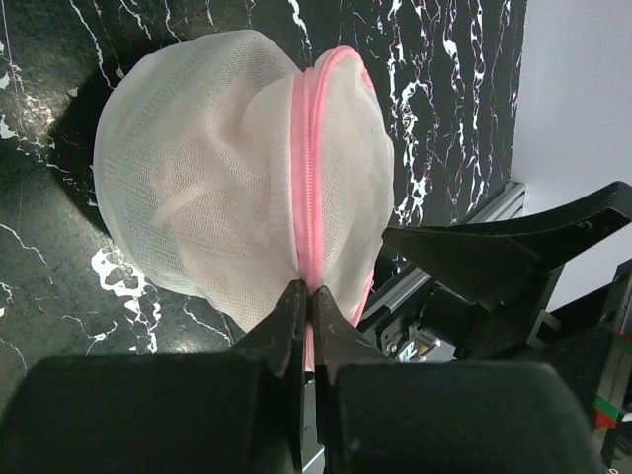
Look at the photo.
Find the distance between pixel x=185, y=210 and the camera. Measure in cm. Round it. 16 cm
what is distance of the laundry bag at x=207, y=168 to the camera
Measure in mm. 155 mm
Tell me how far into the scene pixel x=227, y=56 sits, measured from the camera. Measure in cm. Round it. 17 cm
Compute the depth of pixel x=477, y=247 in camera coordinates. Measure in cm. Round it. 20 cm
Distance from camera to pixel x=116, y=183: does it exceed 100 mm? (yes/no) yes
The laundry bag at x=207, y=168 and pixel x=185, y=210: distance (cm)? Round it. 2 cm
